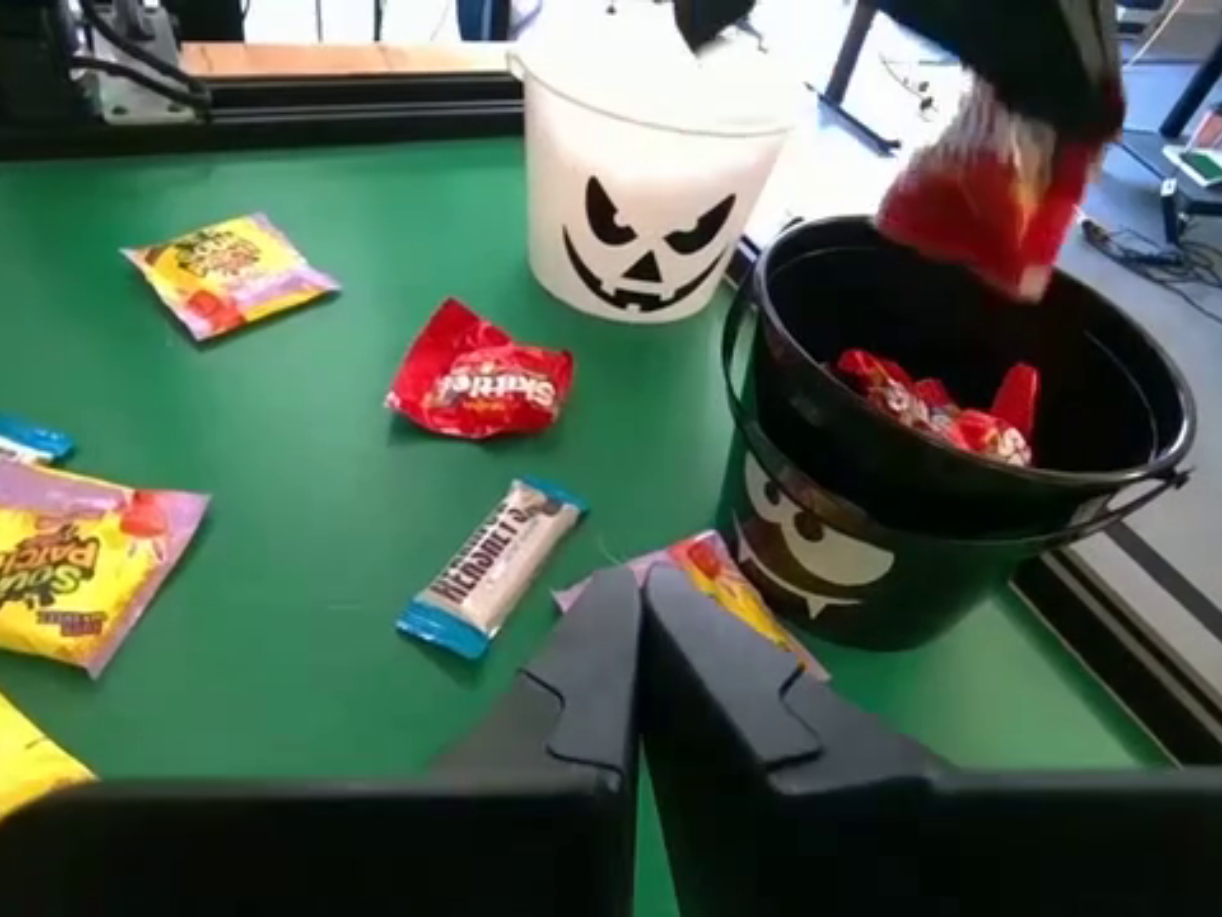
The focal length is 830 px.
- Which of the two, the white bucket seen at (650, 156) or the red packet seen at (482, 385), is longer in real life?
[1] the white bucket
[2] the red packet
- 1
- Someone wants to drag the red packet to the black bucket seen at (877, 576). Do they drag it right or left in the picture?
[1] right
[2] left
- 1
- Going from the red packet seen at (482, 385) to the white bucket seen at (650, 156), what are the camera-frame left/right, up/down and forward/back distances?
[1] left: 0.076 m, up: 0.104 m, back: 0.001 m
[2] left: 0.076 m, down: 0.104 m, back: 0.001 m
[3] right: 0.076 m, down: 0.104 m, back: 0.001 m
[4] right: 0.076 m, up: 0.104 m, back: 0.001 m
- 4
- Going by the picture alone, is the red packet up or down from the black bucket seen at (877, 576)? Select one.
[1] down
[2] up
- 2
